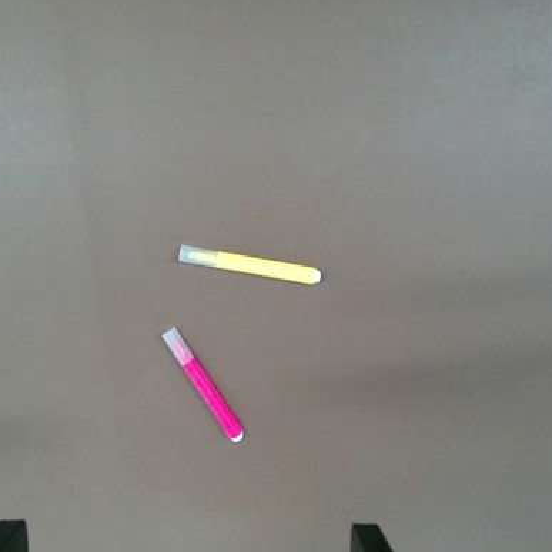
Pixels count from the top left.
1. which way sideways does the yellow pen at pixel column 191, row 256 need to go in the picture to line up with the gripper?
Right.
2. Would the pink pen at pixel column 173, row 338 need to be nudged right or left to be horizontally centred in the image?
Right.
